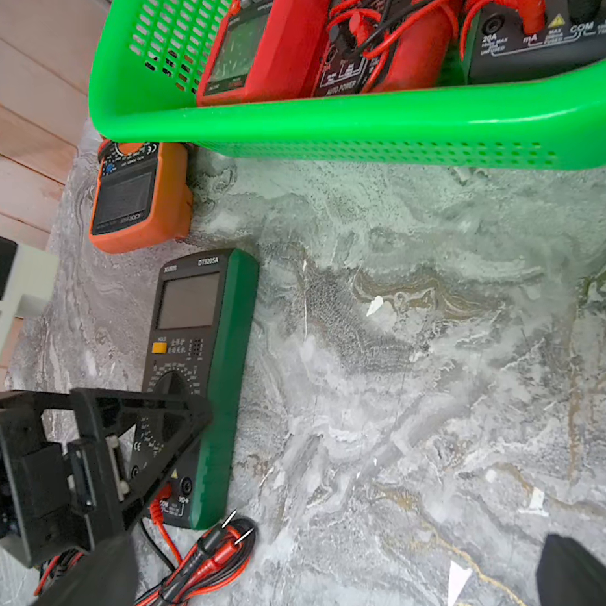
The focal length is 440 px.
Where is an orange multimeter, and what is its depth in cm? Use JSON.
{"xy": [142, 201], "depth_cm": 34.5}
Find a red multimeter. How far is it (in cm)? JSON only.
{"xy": [272, 34], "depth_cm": 25.7}
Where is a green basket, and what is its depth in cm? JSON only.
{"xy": [575, 120], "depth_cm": 11.6}
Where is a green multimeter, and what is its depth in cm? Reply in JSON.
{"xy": [207, 282], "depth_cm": 30.4}
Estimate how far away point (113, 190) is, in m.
0.367
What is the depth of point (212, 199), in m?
0.371
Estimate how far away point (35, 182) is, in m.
0.578
